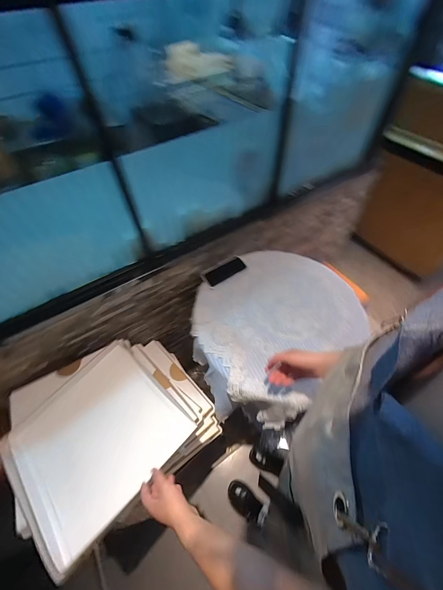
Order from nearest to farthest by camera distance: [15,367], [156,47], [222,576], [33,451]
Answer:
[222,576], [33,451], [15,367], [156,47]

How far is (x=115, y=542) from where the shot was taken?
3.380ft

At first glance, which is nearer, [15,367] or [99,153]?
[15,367]

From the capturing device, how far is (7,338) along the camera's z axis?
66.3cm

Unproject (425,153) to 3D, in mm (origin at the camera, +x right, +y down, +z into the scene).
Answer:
(1215, -847, 1494)

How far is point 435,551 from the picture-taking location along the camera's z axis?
126 mm

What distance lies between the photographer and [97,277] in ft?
2.424

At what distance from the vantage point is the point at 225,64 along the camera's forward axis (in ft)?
6.742

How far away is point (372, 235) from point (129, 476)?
1.890 metres

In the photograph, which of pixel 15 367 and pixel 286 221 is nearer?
pixel 15 367

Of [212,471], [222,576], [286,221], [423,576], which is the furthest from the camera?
[212,471]

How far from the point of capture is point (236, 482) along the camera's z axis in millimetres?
1154

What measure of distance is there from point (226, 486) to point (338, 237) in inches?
54.46

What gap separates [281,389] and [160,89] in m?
2.391

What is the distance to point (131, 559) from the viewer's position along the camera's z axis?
3.367 feet

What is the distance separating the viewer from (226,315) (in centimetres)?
82.2

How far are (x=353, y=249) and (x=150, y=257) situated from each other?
1.392 m

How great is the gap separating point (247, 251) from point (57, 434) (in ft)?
2.722

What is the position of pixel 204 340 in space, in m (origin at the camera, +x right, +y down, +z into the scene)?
(-0.054, 0.142, 0.777)

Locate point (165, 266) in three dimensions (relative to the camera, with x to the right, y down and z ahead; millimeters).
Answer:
(-183, -92, 817)

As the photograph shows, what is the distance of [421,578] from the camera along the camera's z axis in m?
0.127

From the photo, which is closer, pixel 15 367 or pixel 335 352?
pixel 335 352

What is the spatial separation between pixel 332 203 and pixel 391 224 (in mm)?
928
